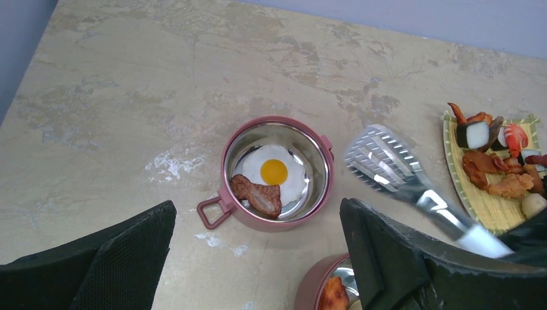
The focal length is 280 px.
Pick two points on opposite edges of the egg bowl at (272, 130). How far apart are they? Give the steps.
Physical size ≈ 13.6 cm
Edges: (221, 160), (321, 206)
Apparent size = √((321 - 221)² + (206 - 160)²) = 110 px
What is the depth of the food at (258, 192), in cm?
38.0
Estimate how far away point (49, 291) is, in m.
0.061
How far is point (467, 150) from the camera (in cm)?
48.8
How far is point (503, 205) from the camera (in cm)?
46.6
